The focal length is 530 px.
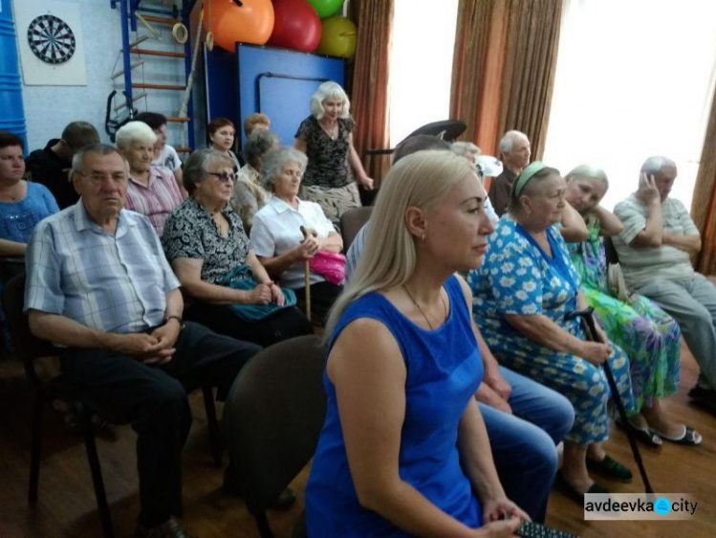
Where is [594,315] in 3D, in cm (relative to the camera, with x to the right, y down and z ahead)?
(98, 19, 221)

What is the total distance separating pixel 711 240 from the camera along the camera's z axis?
3.74 metres

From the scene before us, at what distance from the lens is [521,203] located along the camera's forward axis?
73.8 inches

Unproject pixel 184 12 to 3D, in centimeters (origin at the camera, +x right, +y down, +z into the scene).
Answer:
(-157, -231, 482)

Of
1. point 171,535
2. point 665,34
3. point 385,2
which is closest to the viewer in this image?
point 171,535

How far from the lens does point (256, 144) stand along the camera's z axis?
324cm

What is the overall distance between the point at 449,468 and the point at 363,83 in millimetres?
4992

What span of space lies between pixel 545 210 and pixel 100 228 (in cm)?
152

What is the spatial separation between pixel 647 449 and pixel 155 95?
15.4ft

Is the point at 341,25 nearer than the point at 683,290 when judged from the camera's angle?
No

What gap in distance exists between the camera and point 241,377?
110cm

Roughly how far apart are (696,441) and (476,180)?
6.52 feet

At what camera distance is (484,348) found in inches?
66.0

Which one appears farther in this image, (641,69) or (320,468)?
(641,69)

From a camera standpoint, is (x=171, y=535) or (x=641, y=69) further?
(x=641, y=69)

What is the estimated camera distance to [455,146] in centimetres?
286

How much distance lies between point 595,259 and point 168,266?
1.84 meters

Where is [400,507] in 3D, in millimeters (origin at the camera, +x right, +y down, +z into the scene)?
(72, 406, 908)

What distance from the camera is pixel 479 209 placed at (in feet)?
3.37

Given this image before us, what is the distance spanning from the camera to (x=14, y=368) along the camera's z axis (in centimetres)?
277

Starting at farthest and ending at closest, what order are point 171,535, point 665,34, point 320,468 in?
point 665,34, point 171,535, point 320,468

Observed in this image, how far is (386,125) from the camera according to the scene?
5.39 metres

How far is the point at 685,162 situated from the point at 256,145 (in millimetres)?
3027
